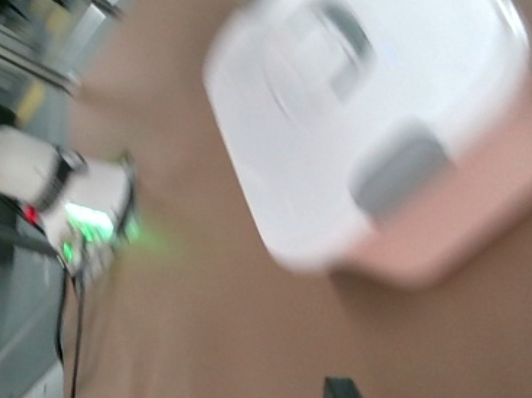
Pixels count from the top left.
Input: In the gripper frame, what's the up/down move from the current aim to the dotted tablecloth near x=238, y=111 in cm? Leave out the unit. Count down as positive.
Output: Not in view
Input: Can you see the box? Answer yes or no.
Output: Yes
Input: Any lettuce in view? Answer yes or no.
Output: No
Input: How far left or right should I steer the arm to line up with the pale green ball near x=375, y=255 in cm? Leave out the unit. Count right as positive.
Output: No pale green ball in this image
